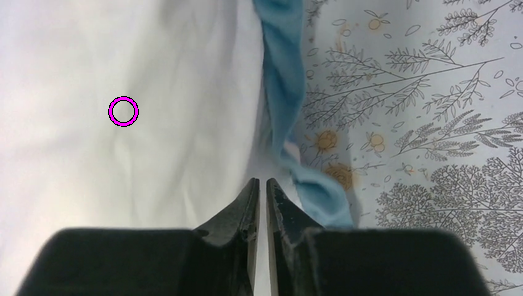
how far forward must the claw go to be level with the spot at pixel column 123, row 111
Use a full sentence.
The axial distance from the jaws to the spot at pixel column 123, row 111 is 111mm.

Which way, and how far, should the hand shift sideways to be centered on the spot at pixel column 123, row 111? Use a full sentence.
Taken left-right from the claw, the spot at pixel column 123, row 111 is located 135mm to the left.

